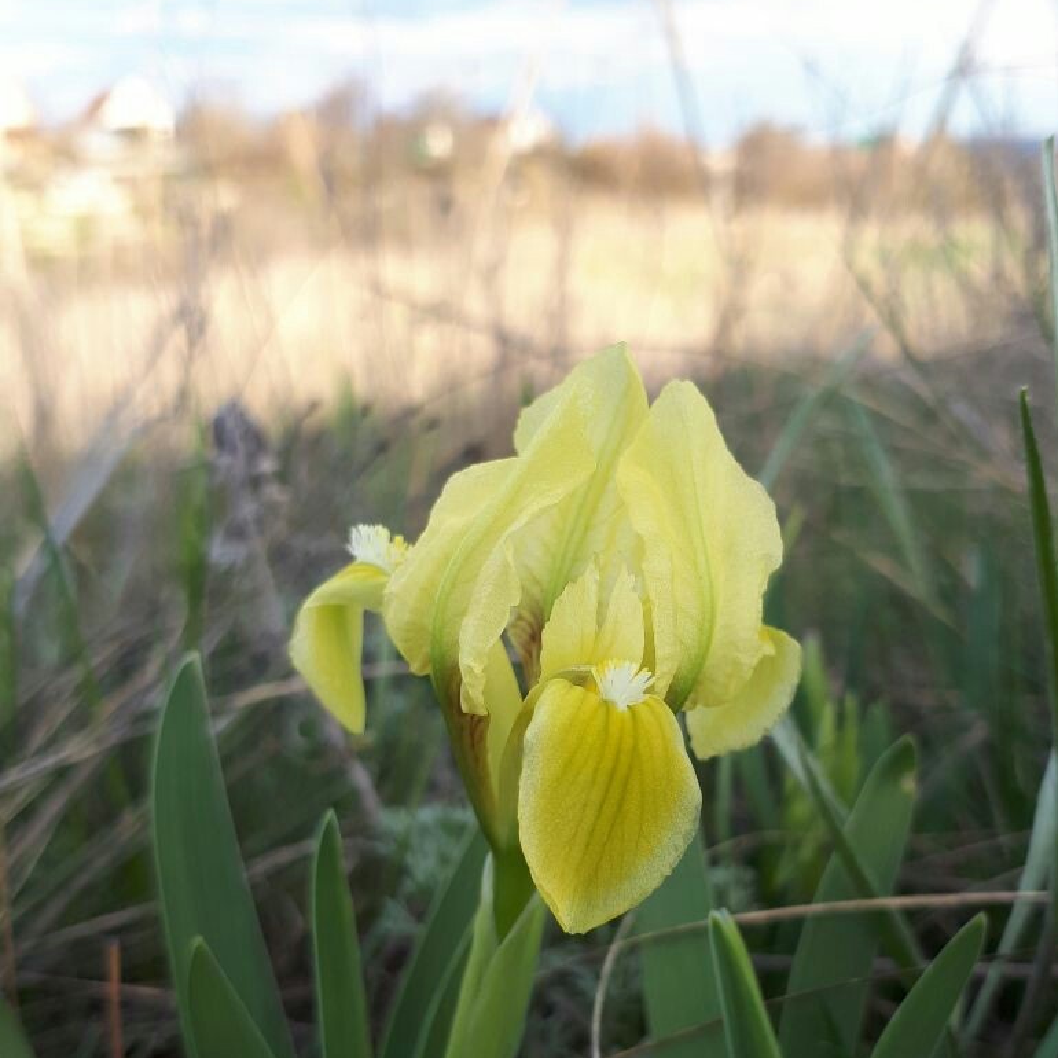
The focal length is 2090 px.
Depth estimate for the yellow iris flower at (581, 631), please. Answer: About 25.6 cm
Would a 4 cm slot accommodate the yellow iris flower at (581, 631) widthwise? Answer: No
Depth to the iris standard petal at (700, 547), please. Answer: About 26.0 cm
